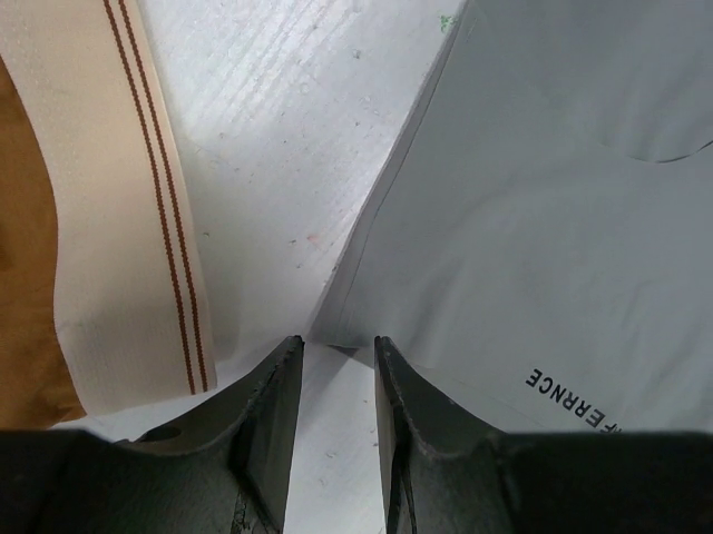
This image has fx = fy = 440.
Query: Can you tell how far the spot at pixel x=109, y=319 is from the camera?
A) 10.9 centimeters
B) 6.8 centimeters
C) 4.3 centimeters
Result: A) 10.9 centimeters
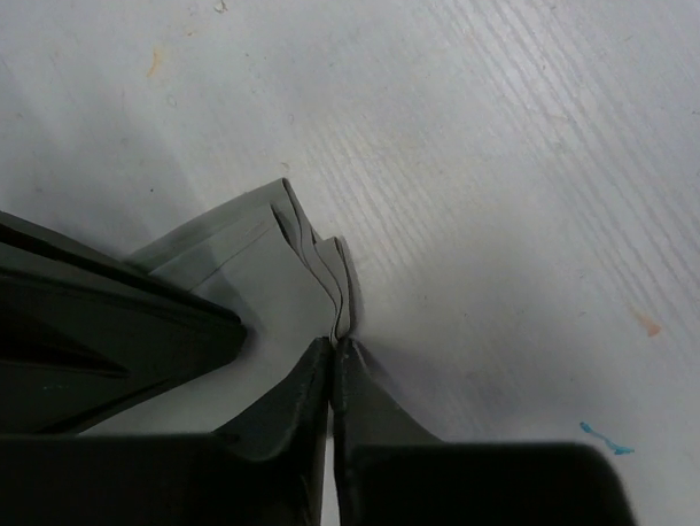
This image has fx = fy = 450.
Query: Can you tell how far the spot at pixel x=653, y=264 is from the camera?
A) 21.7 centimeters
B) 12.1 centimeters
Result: B) 12.1 centimeters
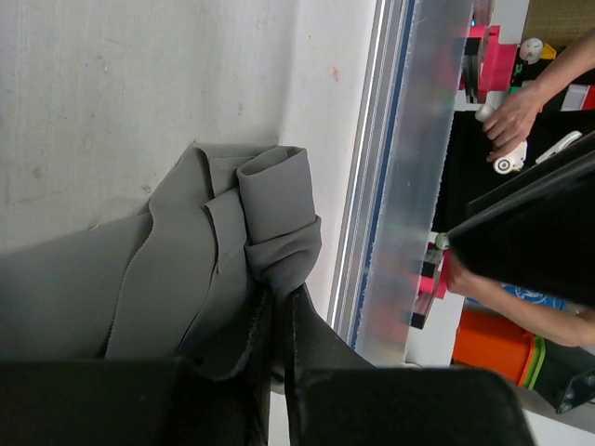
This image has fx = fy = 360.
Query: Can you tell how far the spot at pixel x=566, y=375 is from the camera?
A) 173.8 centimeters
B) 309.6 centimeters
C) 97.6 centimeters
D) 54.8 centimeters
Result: A) 173.8 centimeters
